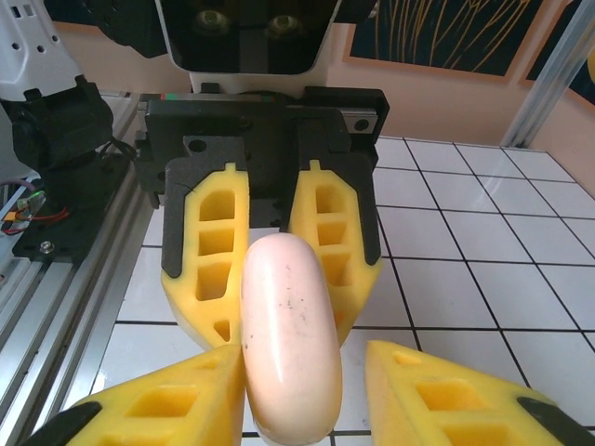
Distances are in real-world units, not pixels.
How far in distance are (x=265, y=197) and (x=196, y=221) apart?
0.057m

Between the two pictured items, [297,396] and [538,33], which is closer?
[297,396]

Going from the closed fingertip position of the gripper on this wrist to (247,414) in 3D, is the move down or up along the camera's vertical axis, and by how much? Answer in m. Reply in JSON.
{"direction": "down", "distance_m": 0.122}

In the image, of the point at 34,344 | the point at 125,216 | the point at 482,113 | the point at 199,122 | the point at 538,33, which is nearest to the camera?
the point at 199,122

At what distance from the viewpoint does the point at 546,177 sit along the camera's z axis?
652 mm

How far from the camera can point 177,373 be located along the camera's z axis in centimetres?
7.4

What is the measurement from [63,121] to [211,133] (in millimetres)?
296

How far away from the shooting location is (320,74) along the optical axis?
0.154 m

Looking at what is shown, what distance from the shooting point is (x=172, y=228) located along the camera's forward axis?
0.111 m

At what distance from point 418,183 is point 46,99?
1.627 ft

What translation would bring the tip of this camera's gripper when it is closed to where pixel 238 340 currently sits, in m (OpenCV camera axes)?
(-0.019, -0.002, 0.010)

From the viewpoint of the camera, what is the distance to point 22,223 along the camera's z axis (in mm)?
408

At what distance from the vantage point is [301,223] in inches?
5.01

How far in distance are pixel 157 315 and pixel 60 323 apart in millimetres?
85

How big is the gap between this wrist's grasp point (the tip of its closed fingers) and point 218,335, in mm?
27

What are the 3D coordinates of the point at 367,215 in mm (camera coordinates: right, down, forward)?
(24, -4, 128)

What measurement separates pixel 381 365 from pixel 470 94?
77.7 centimetres

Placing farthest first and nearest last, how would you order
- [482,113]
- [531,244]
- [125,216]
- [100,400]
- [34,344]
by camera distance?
[482,113]
[531,244]
[125,216]
[34,344]
[100,400]

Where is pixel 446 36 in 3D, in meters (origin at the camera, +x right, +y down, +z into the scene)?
(0.265, -0.337, 0.645)

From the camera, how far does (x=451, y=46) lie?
0.657 metres

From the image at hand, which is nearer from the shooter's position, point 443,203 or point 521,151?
point 443,203

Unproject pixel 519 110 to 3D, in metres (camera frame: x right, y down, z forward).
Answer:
(0.456, -0.240, 0.748)

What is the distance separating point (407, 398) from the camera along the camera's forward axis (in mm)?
63

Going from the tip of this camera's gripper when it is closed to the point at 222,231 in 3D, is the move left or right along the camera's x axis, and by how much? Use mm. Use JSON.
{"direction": "left", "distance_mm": 25}

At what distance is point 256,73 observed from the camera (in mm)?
144

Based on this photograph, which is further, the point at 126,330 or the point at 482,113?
the point at 482,113

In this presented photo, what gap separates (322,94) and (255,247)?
0.288ft
